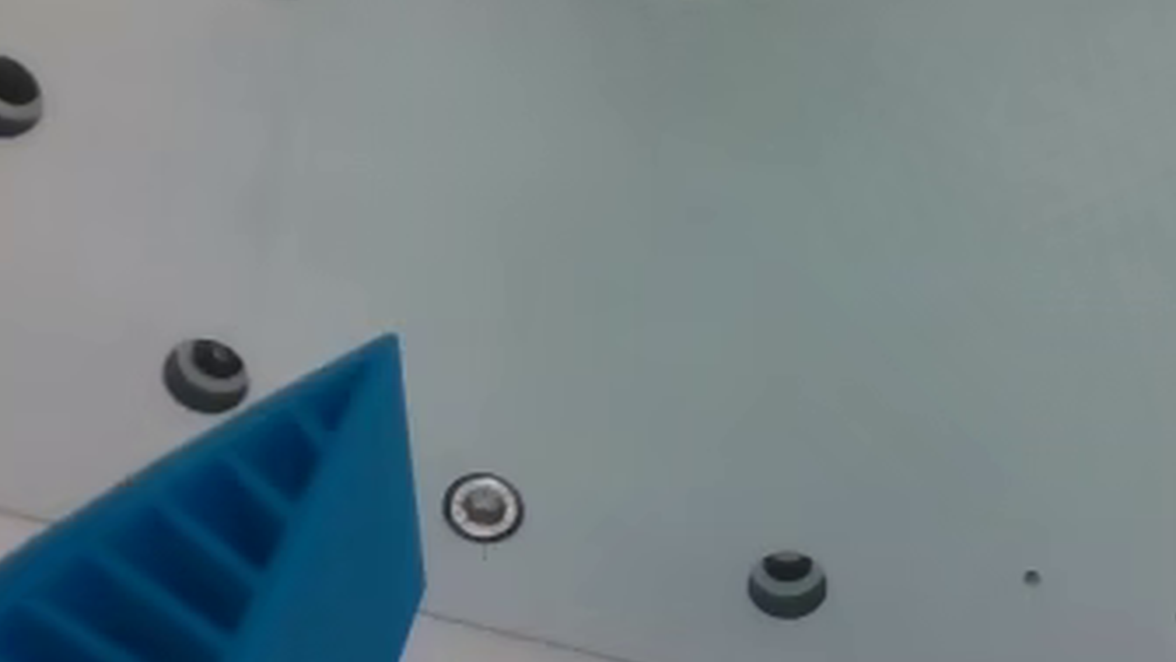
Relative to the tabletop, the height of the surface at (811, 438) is 0.0 inches.
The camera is 16.2 inches above the tabletop.
